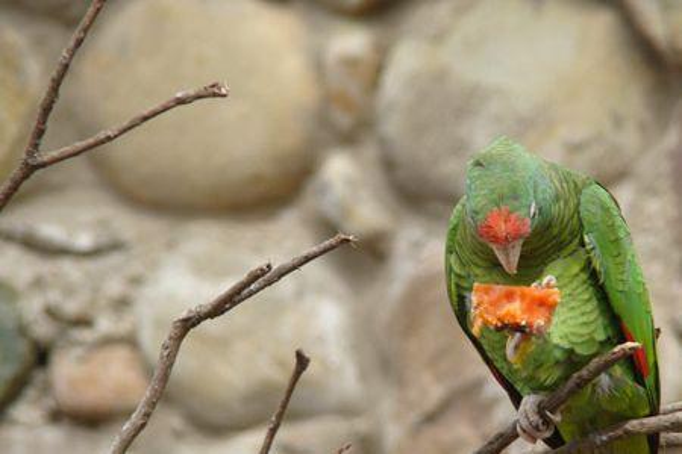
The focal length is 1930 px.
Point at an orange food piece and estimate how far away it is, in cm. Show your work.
Pixel: (513, 307)
Edges: (473, 307), (555, 307)
Span in the image = 555 - 473 = 82 px
Physical span: about 5.7 cm
Distance = focal length * physical span / span in the image = 1930 * 5.7 / 82 = 134.2 cm
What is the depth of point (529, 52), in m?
1.897
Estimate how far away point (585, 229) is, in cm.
150.1
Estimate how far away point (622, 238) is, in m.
1.500
